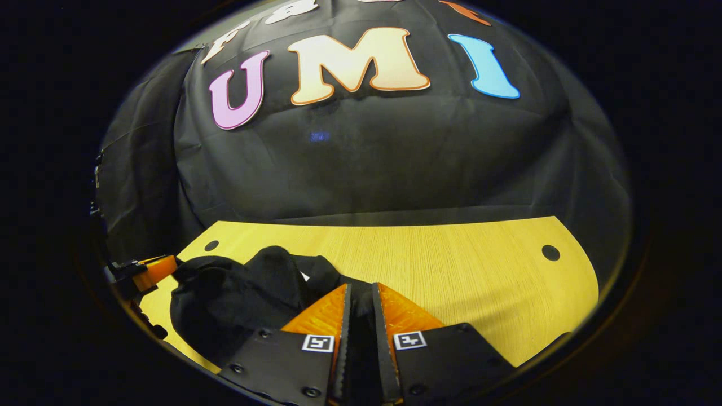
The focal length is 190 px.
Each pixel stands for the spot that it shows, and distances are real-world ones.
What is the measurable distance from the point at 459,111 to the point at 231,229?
0.727 m

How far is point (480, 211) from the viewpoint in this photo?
1.572 ft

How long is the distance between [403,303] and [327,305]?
51mm

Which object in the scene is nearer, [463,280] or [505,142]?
[463,280]

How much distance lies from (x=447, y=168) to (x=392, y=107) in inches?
8.61

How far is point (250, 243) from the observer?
15.79 inches

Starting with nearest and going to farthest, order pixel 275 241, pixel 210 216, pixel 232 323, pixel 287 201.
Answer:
pixel 232 323, pixel 275 241, pixel 287 201, pixel 210 216

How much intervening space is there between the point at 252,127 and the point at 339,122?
0.271 meters

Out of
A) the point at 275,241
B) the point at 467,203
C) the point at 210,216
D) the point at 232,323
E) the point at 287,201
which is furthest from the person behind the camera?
the point at 210,216

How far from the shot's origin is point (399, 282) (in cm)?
25.3

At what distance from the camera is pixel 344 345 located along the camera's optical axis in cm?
7.0

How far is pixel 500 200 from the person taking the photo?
17.58 inches

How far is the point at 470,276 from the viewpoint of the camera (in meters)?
0.230

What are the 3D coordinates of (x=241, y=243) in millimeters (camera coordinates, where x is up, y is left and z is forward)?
(-65, 292, 403)

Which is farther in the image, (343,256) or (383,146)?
(383,146)

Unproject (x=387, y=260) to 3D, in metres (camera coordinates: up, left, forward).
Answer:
(-0.075, -0.052, 0.301)

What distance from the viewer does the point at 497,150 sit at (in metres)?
0.358

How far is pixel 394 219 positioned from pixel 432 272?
286mm

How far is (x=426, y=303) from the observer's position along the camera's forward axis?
21.0 centimetres

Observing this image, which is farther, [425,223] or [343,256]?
[425,223]

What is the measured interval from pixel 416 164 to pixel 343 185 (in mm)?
200

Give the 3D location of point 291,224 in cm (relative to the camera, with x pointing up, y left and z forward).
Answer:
(-1.2, 20.9, 57.9)

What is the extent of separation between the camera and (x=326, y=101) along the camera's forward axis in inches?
14.33
